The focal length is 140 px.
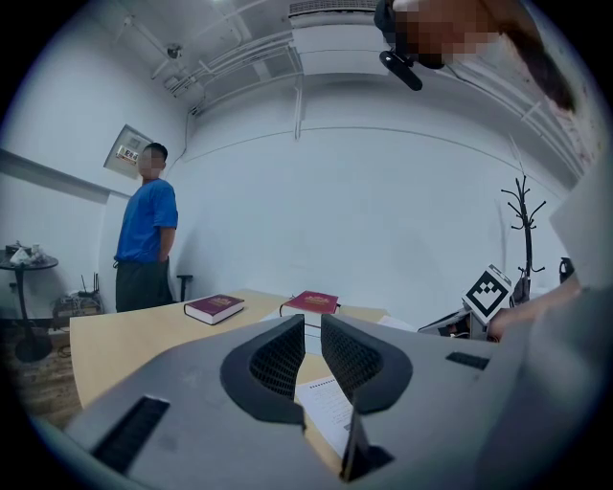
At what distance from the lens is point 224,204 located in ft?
3.720

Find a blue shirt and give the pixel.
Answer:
[143, 240]

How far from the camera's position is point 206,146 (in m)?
1.334

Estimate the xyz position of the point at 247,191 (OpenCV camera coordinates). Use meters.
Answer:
(-0.505, -0.430, 1.096)

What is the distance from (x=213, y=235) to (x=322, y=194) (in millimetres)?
975

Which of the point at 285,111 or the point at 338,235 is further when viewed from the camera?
the point at 285,111

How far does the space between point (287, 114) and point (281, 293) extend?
1633 mm

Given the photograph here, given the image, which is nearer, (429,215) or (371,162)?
(429,215)

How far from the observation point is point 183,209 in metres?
1.270

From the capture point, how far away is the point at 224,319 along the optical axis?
1.565 feet

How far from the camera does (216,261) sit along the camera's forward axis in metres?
1.082

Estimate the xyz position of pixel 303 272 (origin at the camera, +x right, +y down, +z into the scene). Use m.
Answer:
(-0.039, 0.184, 0.929)

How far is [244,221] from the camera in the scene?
1.065 m

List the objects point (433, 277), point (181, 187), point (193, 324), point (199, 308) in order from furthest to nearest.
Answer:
point (181, 187) → point (433, 277) → point (199, 308) → point (193, 324)

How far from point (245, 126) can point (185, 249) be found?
1.435m

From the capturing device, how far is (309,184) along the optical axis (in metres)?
0.991

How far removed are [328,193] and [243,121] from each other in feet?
4.572

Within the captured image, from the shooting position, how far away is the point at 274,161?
1082 mm
